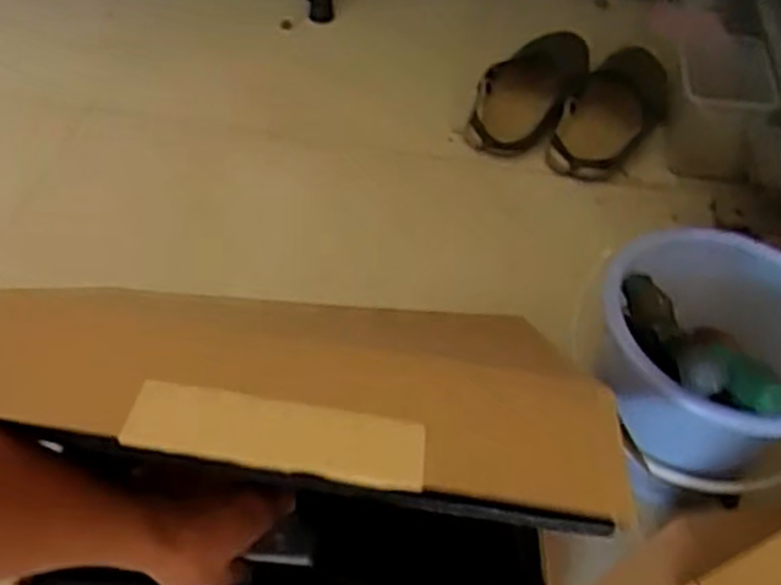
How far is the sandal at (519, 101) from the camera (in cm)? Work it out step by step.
Opposite edges: (566, 30), (484, 152)
Physical size ≈ 19.2 cm
Apparent size = √((566 − 484)² + (152 − 30)²) = 147 px
Focal length ≈ 780 px
Distance from the camera = focal length × physical size / apparent size = 780 × 19.2 / 147 = 101.9 cm
